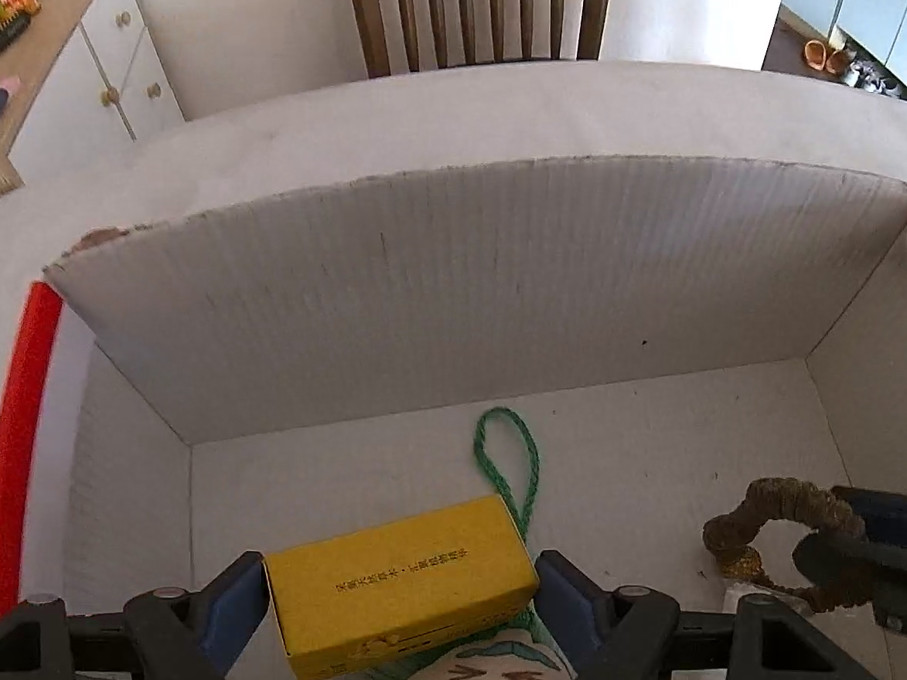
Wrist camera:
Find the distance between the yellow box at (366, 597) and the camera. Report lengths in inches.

The depth is 5.4 in.

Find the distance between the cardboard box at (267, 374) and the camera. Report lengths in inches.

The depth is 7.4 in.

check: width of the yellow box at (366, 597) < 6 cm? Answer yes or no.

yes

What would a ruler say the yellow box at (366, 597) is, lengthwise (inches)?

Estimated 2.6 in.

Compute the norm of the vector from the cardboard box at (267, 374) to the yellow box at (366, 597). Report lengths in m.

roughly 0.086 m

